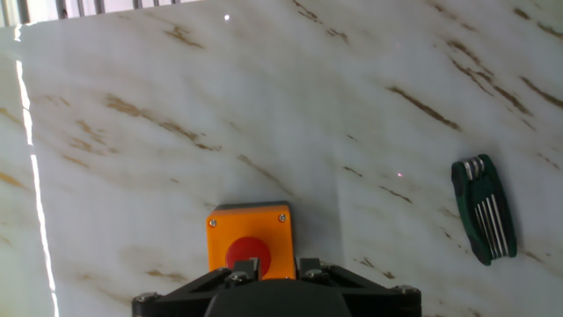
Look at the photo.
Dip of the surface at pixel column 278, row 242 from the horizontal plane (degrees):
3 deg
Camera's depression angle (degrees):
87 deg
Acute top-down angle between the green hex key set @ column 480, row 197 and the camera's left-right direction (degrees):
74 deg
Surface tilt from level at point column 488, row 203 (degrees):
6 deg
